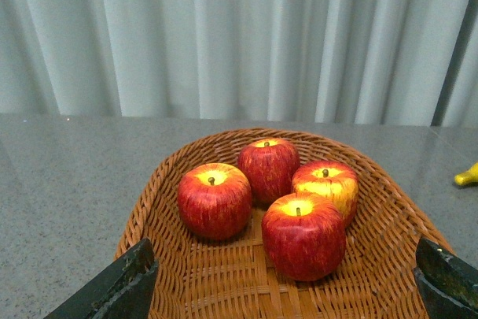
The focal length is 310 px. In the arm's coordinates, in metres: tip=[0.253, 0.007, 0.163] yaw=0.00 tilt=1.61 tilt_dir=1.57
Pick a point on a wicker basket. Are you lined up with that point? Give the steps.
Wicker basket: pixel (222, 306)
Spot straight below the gripper: below the image
Gap right in the image ≈ -0.027 m
Gap up in the image ≈ 0.091 m
Image right, in the arm's axes = (cos(yaw), sin(yaw)) = (cos(0.00), sin(0.00)) = (1.000, 0.000)
Image up, in the arm's axes = (-sin(yaw), cos(yaw)) = (0.000, 1.000)
Move = gap right * image right + gap up * image up = -0.027 * (1.000, 0.000) + 0.091 * (0.000, 1.000) = (-0.027, 0.091) m
Target = tip + move = (0.253, 0.007) + (-0.027, 0.091) = (0.226, 0.098) m
Distance to move = sqrt((-0.027)^2 + 0.091^2) = 0.095 m
Lined up (within 0.02 m)? 0.095 >= 0.02, so no
